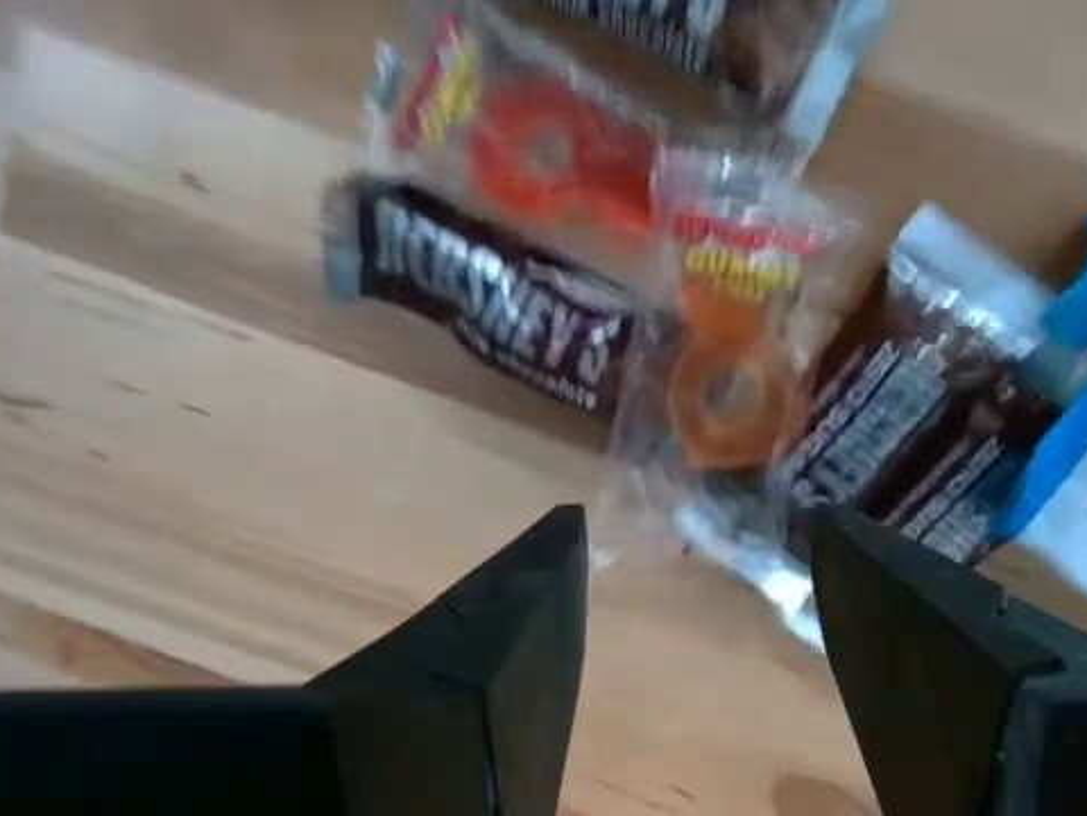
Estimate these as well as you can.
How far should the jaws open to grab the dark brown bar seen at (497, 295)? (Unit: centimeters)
roughly 2.3 cm
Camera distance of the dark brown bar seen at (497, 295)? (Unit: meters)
roughly 0.145 m
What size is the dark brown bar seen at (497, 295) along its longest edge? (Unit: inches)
roughly 2.7 in
